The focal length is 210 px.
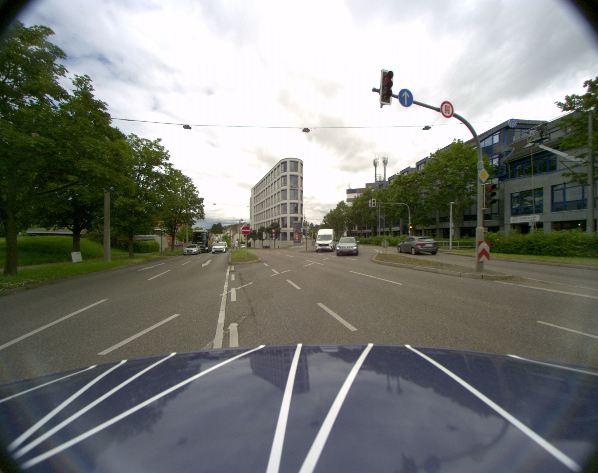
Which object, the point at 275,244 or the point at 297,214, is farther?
the point at 275,244

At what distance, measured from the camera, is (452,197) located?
28062mm

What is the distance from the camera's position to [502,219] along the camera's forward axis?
98.2 feet

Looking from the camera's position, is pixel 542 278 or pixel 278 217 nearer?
pixel 542 278

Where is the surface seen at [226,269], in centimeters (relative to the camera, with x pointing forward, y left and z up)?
(1184, 415, -172)

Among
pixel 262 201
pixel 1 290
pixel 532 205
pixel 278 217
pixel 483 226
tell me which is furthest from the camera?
pixel 262 201

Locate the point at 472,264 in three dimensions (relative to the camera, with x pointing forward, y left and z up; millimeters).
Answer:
(11610, -9515, -1390)

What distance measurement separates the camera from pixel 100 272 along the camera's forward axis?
11.6 meters

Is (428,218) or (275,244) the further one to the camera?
(275,244)

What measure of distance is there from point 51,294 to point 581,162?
3584 centimetres

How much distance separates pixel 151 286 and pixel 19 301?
3231mm

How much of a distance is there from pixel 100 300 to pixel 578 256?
75.0 feet

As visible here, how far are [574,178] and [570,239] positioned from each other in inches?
376

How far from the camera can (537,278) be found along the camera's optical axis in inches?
288

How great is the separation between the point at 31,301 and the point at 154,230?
13604 mm

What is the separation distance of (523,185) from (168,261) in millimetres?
38701

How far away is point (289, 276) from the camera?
9167 mm

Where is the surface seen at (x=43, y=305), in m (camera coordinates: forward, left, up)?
(5.82, 7.10, -1.84)

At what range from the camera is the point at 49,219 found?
16.6 metres

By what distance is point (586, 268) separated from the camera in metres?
8.41

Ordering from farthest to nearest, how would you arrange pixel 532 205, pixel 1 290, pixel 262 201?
pixel 262 201, pixel 532 205, pixel 1 290

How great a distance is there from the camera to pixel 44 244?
19632mm

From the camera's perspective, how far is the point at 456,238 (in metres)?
33.4
